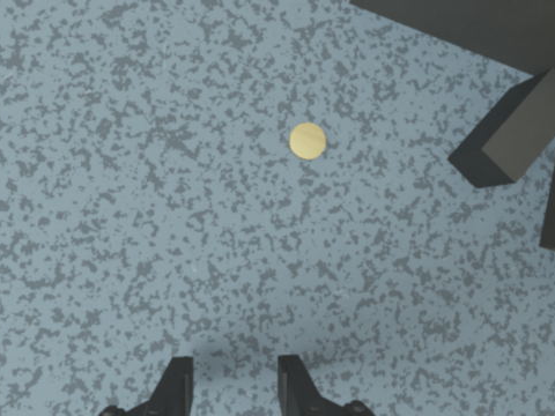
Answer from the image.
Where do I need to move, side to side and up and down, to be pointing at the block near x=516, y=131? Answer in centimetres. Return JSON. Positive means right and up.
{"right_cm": 14.0, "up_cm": 11.9}

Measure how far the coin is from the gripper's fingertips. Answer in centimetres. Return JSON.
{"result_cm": 12.4}

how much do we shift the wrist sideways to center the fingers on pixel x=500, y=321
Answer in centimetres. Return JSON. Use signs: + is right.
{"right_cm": 14.8}

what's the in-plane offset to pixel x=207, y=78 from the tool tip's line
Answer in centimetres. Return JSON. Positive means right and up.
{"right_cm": -1.5, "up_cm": 15.1}

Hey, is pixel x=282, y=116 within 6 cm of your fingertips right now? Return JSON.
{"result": false}

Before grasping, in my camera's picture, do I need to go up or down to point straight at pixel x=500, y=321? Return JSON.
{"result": "up"}

